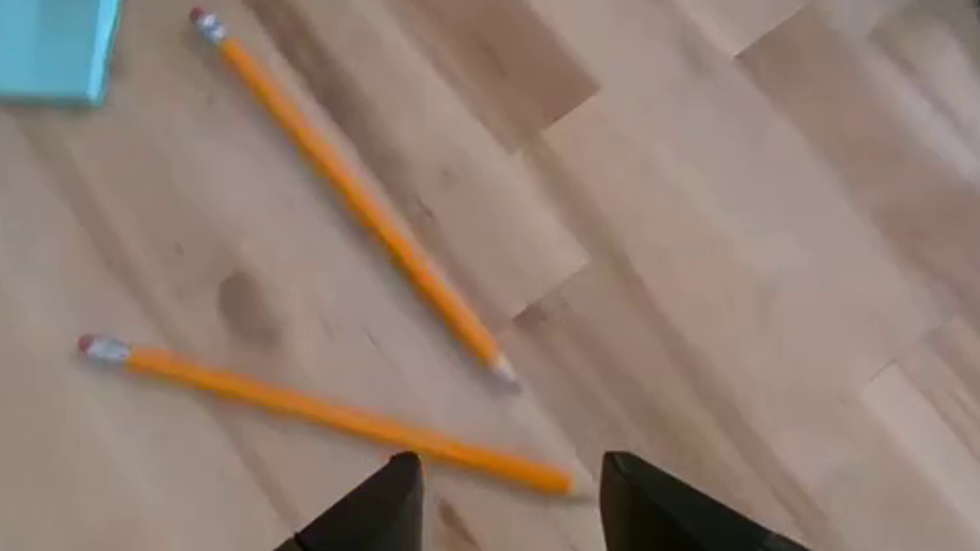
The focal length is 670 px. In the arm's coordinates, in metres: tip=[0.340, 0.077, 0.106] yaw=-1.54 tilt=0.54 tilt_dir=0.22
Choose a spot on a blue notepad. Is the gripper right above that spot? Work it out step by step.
Blue notepad: pixel (3, 47)
Spot straight below the gripper: (528, 477)
Gap right in the picture ~ -0.199 m
Gap up in the picture ~ 0.162 m
Picture right, in the arm's axes = (cos(yaw), sin(yaw)) = (cos(-1.54), sin(-1.54)) = (0.031, -1.000)
Picture up, in the arm's axes = (-sin(yaw), cos(yaw)) = (1.000, 0.031)
Move = gap right * picture right + gap up * picture up = -0.199 * (0.031, -1.000) + 0.162 * (1.000, 0.031) = (0.156, 0.204) m
New position = tip + move = (0.340, 0.077) + (0.156, 0.204) = (0.496, 0.281) m
Length of the move = sqrt(0.156**2 + 0.204**2) = 0.257 m
Lined up (within 0.02 m)? 0.257 >= 0.02, so no
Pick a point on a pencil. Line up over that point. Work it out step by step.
Pencil: pixel (148, 362)
Spot straight below the gripper: (528, 477)
Gap right in the picture ~ -0.132 m
Gap up in the picture ~ 0.039 m
Picture right, in the arm's axes = (cos(yaw), sin(yaw)) = (cos(-1.54), sin(-1.54)) = (0.031, -1.000)
Picture up, in the arm's axes = (-sin(yaw), cos(yaw)) = (1.000, 0.031)
Move = gap right * picture right + gap up * picture up = -0.132 * (0.031, -1.000) + 0.039 * (1.000, 0.031) = (0.035, 0.133) m
New position = tip + move = (0.340, 0.077) + (0.035, 0.133) = (0.375, 0.210) m
Length of the move = sqrt(0.035**2 + 0.133**2) = 0.138 m
Lined up to begin with (within 0.02 m)? 0.138 >= 0.02, so no
